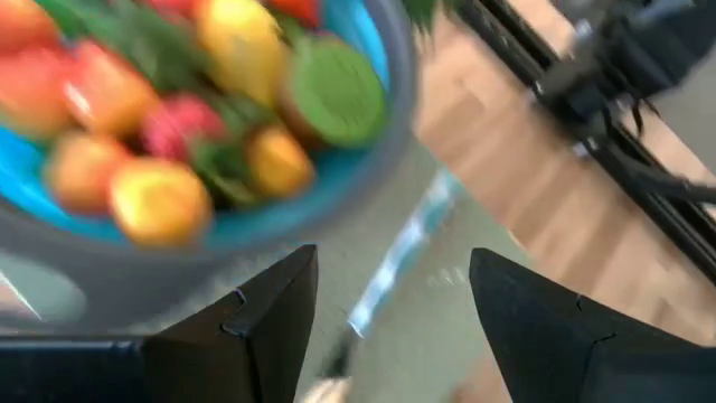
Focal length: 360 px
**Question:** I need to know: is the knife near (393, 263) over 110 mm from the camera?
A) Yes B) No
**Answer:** A

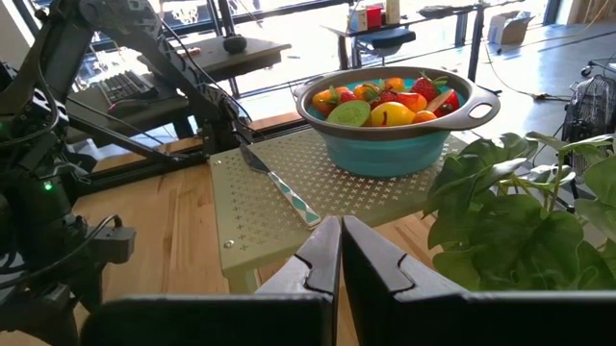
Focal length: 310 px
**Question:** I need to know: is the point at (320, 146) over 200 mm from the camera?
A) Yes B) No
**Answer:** A

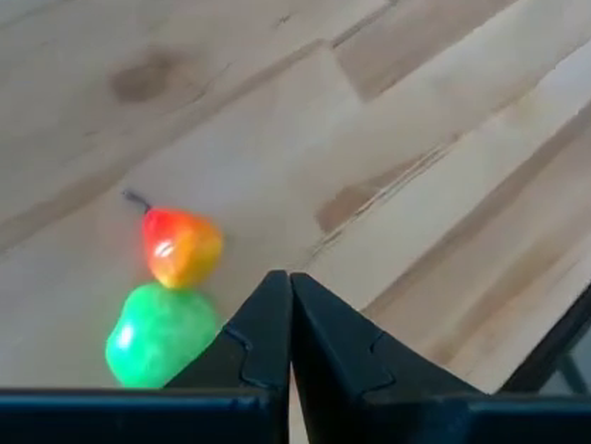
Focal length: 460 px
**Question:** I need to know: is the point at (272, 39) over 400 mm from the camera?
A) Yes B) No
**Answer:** B

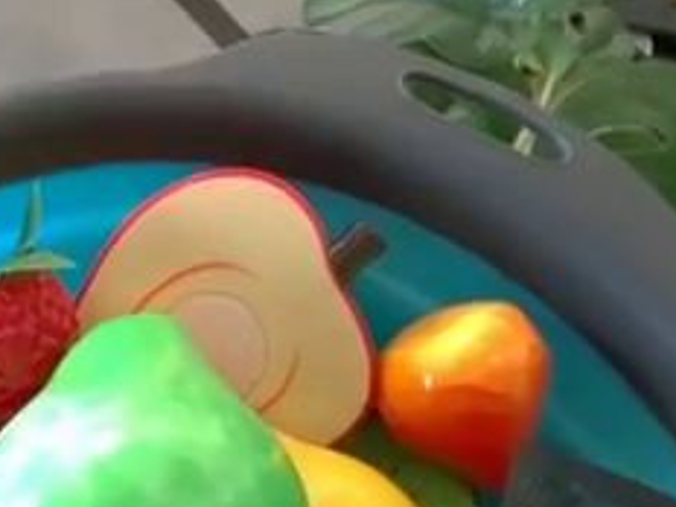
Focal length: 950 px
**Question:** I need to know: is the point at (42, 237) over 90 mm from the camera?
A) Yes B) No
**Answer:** A

